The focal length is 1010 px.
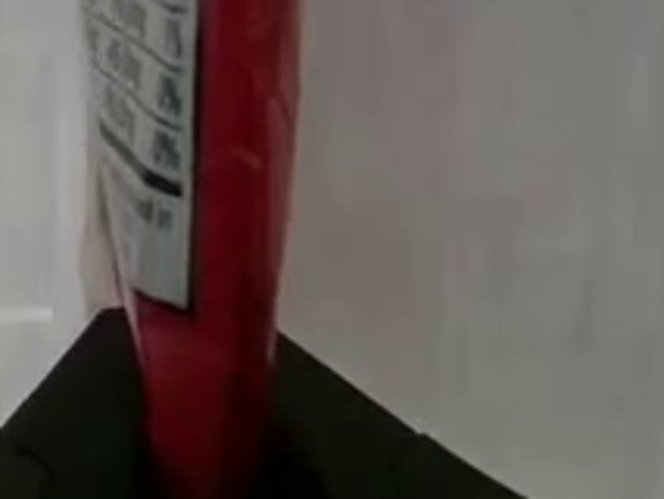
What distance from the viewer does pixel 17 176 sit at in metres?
0.19

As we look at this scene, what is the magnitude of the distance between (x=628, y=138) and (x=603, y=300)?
0.094ft

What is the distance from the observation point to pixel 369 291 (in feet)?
0.63

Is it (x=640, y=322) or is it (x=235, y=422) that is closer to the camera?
(x=235, y=422)

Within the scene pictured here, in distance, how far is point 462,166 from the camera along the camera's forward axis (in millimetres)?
192

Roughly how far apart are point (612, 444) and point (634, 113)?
57mm

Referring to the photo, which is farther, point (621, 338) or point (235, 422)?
point (621, 338)

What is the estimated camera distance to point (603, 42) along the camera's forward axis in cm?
19.3

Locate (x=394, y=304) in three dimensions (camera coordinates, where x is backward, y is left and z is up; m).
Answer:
(-0.191, -0.010, -0.010)

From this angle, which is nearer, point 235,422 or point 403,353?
point 235,422

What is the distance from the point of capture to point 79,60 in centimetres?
19.2

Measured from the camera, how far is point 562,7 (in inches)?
7.60

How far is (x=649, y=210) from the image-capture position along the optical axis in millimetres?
192

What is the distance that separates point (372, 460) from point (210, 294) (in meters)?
0.02

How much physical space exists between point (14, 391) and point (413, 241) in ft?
0.26

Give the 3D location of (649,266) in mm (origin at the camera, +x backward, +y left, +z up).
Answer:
(-192, -53, -3)

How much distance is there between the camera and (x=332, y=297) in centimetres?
19.1

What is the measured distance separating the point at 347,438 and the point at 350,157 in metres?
0.12

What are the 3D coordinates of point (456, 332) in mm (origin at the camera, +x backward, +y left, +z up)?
(-191, -21, -14)

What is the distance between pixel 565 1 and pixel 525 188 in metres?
0.03

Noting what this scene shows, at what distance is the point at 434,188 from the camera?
19.2cm
